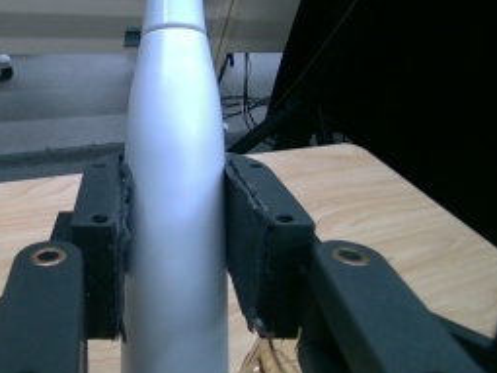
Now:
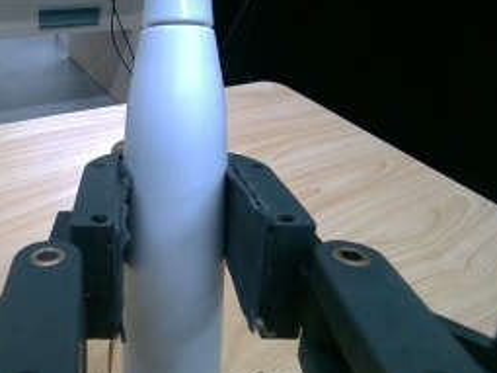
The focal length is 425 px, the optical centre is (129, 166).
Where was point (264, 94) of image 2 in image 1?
[345, 157]
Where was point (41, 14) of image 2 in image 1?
[127, 34]
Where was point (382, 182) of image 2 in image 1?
[450, 258]
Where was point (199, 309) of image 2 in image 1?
moved
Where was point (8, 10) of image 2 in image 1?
[99, 29]
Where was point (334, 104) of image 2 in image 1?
[404, 148]
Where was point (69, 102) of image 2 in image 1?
hidden
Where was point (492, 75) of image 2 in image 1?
out of view
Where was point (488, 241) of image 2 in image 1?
out of view
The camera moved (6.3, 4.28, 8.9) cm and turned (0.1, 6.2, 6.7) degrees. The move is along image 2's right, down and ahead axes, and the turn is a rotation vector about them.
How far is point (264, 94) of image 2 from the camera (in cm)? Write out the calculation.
Match in image 1: (345, 157)
Lens distortion: small
Without the rotation = (345, 157) rotated by (-0.1, -6.2, -6.7) degrees = (288, 137)
Disparity in y = 137 − 94 = 43 px
Pixels from centre = 137 − 166 = -29 px
Depth = (focal length × move down − pixels from centre × move ahead) ÷ disparity = (425 × 4.28 − (-29) × 8.9) ÷ 43 = (1819 − (-258.1)) ÷ 43 = 2077.1 ÷ 43 = 48.3 cm
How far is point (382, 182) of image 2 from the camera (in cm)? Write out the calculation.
Match in image 1: (450, 258)
Lens distortion: small
Without the rotation = (450, 258) rotated by (-0.1, -6.2, -6.7) degrees = (391, 219)
Disparity in y = 219 − 182 = 37 px
Pixels from centre = 219 − 166 = 53 px
Depth = (focal length × move down − pixels from centre × move ahead) ÷ disparity = (425 × 4.28 − 53 × 8.9) ÷ 37 = (1819 − 471.7) ÷ 37 = 1347.3 ÷ 37 = 36.4 cm
